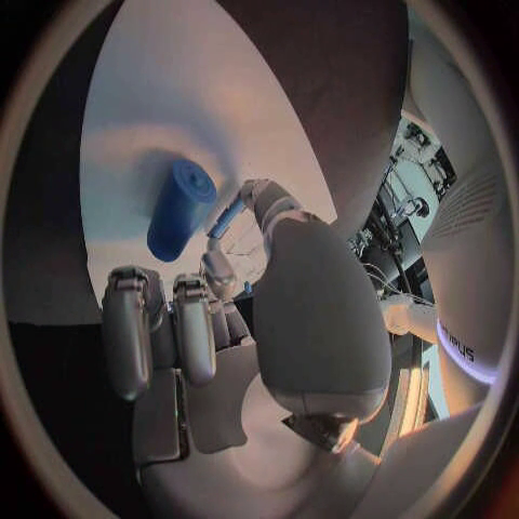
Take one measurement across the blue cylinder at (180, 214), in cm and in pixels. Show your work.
True size ≈ 6.4 cm
Edge pixels: (162, 260), (200, 166)
Size in the image = √((200 - 162)² + (260 - 166)²) = 101 px
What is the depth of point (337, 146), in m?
0.13
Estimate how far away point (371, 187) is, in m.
0.27
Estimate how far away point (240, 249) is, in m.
0.21
